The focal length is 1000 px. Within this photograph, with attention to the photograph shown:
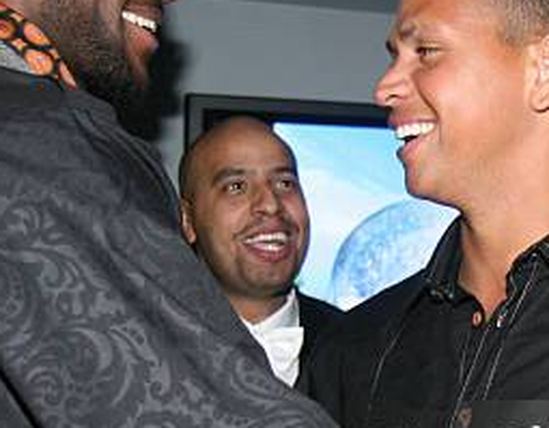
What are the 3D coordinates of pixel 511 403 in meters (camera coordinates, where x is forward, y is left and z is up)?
(1.52, -0.37, -0.29)

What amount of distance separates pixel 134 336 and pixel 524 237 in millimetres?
898

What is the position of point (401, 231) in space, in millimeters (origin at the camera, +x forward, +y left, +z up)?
(5399, -687, -94)

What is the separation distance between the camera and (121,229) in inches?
41.9

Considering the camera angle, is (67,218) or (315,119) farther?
(315,119)

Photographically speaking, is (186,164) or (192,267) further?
(186,164)

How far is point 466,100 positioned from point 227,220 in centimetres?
169

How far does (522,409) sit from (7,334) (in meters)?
0.83

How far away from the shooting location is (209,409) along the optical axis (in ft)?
3.34

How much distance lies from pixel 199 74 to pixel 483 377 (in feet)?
12.2

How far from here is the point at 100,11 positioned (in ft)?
4.95

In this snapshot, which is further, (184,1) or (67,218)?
(184,1)

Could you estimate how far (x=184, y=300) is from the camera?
1062 mm

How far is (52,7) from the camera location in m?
1.47

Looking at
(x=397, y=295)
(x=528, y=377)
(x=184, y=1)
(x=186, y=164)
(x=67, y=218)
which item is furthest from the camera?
(x=184, y=1)

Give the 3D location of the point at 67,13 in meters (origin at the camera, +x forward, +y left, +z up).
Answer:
(1.48, 0.29, 0.28)

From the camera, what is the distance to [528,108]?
174 centimetres

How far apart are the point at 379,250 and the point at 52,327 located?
440cm

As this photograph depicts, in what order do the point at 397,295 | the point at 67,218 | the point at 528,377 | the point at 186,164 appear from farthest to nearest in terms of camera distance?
the point at 186,164 → the point at 397,295 → the point at 528,377 → the point at 67,218

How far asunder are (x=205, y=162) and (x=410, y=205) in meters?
2.18

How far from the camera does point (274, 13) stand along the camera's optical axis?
525 centimetres

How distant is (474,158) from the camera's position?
1723 mm

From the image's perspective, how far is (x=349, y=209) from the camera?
5336 millimetres
